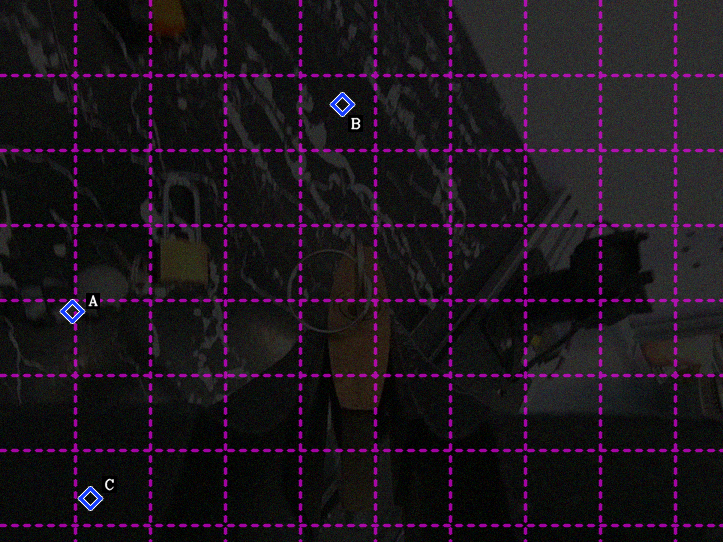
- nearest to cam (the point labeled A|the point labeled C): The point labeled C.
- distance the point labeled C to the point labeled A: 23.6 cm.
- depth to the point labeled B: 42.8 cm.
